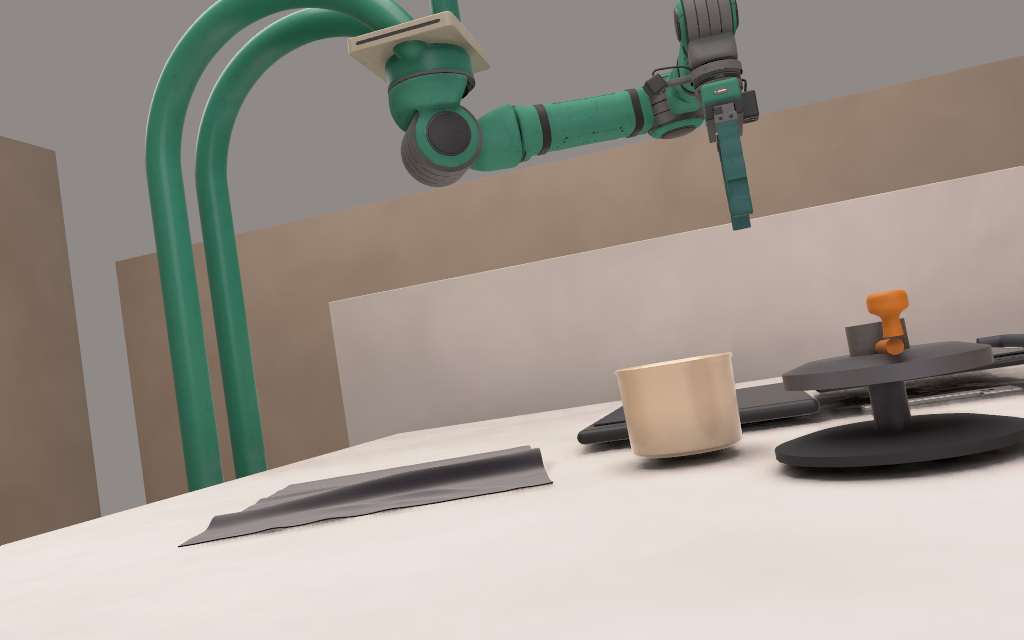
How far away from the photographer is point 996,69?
2.72 m

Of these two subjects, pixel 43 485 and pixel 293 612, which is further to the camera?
pixel 43 485

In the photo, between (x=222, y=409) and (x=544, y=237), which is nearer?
(x=544, y=237)

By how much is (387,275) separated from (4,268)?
5.392 feet

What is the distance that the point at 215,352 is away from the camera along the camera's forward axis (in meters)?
3.47

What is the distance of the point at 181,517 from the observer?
0.85m

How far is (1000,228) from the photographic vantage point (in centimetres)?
177.4

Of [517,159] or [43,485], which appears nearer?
[517,159]

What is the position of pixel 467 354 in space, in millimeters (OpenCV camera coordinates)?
(-113, 88, 2082)

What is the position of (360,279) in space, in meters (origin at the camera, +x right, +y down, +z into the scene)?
(-0.609, -0.163, 3.299)

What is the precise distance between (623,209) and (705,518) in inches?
104.90

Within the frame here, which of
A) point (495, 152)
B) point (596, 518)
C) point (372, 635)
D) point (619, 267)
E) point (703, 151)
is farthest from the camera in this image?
point (703, 151)

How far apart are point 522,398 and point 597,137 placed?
0.79m

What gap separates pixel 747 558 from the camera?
342 millimetres

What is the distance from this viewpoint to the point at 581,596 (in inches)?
12.82

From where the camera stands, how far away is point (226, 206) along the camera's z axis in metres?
1.59

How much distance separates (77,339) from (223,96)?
2667mm

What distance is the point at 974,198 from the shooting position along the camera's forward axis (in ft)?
5.87

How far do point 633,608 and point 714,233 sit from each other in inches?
67.53

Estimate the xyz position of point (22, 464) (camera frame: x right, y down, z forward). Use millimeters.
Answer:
(-2006, 592, 3362)

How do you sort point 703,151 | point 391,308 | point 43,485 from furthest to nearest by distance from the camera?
point 43,485, point 703,151, point 391,308

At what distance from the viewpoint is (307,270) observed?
132.36 inches

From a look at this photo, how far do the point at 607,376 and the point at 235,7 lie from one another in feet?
3.72
